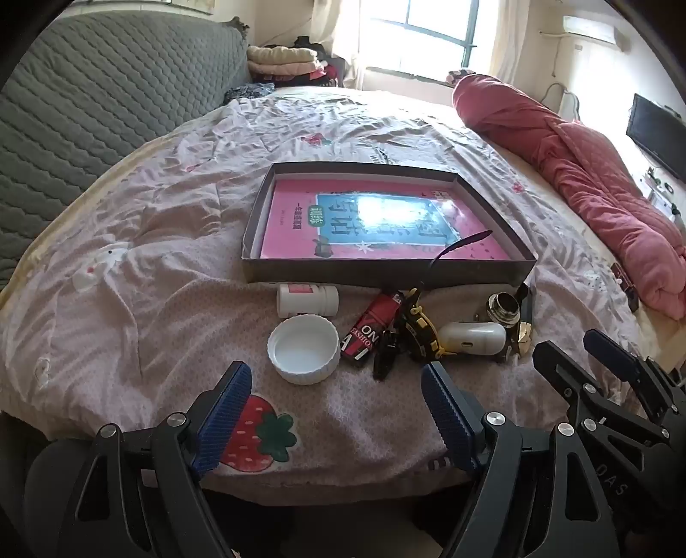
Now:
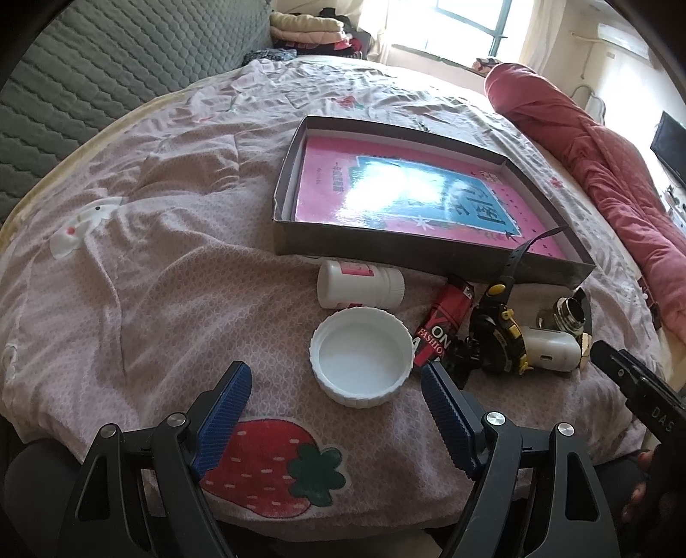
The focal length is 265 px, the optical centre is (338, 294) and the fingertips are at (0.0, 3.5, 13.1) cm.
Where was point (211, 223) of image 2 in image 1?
[201, 263]
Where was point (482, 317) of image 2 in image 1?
[400, 315]
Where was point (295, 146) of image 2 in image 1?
[263, 193]
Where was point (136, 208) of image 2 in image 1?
[142, 252]
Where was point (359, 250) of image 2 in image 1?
[308, 275]
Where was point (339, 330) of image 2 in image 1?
[289, 331]
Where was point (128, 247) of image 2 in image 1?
[139, 283]
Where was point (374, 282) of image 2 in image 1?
[314, 296]
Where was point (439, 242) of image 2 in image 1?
[375, 262]
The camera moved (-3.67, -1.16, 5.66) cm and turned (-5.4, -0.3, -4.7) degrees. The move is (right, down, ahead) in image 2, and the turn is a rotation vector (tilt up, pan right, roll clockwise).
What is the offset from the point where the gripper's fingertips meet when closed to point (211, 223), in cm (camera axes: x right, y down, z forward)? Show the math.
In image 1: (201, 263)
Lens distortion: too large to triangulate
Estimated depth ≈ 17.5 cm
Right of the camera ≈ -9.4 cm
Down from the camera ≈ -5.2 cm
Offset = (right, down, depth) - fingertips = (-9.4, -5.2, 17.5) - (0.0, 3.5, 13.1) = (-9.4, -8.7, 4.4) cm
Is that point where the fingertips would close? no
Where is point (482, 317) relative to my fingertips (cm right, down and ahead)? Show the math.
In image 1: (400, 315)
Lens distortion: too large to triangulate
Estimated depth ≈ 13.7 cm
Right of the camera ≈ 8.4 cm
Down from the camera ≈ 1.3 cm
Offset = (right, down, depth) - fingertips = (8.4, 1.3, 13.7) - (0.0, 3.5, 13.1) = (8.4, -2.2, 0.6) cm
Is that point where the fingertips would close? no
